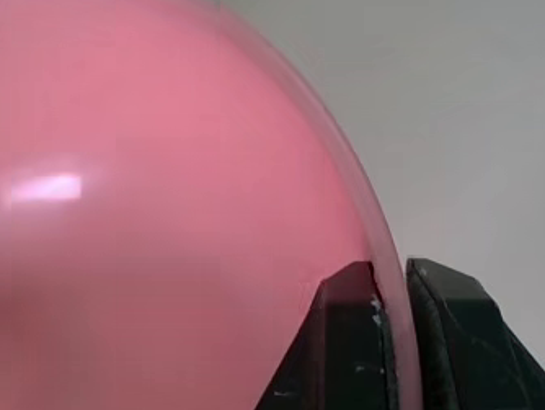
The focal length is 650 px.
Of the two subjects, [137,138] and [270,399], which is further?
[137,138]

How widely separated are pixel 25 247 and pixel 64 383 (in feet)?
0.099

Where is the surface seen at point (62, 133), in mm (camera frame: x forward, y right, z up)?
(135, -42, 14)

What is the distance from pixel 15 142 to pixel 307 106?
7.8 cm

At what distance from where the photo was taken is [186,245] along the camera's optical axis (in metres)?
0.129

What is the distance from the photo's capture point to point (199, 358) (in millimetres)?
127

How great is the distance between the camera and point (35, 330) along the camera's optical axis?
140 millimetres

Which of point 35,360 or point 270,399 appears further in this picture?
point 35,360

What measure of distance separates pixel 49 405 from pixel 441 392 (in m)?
0.097

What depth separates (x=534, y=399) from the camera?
64 millimetres

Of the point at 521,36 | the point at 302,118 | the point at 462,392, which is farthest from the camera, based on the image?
the point at 521,36

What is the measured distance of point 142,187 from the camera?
0.133 m

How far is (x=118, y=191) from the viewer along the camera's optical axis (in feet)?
0.446

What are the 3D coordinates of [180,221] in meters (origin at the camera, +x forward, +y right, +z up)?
(0.130, -0.018, -0.003)

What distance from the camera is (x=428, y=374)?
0.233 ft

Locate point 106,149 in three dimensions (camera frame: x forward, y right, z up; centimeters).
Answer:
(13.4, -3.3, 1.1)

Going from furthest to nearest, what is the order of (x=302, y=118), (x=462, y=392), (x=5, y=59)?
(x=5, y=59), (x=302, y=118), (x=462, y=392)

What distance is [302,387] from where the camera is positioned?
68mm

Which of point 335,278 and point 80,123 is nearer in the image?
point 335,278

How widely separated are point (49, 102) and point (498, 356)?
97mm

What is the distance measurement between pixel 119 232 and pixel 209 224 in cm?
2.2

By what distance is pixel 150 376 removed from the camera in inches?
5.13
